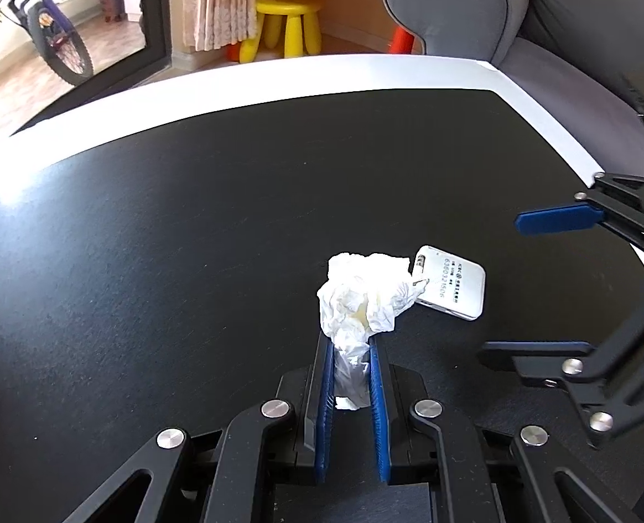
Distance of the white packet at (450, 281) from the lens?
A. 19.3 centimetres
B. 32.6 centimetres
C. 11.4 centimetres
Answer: A
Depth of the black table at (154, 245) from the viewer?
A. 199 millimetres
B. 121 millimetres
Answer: A
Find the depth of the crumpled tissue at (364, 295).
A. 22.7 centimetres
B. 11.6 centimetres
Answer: B
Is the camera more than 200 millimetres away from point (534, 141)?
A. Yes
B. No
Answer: A
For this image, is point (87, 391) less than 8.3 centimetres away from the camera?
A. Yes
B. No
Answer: B
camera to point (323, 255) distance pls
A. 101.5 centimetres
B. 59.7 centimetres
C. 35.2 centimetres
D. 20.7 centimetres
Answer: D
